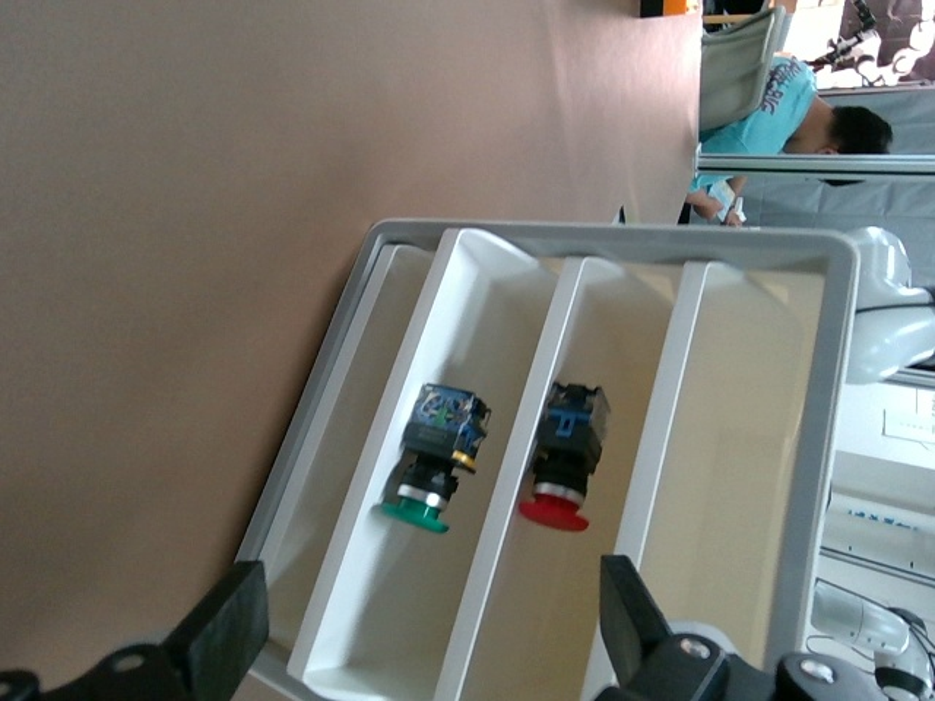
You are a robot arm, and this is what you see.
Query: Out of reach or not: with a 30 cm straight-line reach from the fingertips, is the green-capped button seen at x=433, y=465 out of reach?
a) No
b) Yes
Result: a)
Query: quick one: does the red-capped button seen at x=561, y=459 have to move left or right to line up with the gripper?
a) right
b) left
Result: b)
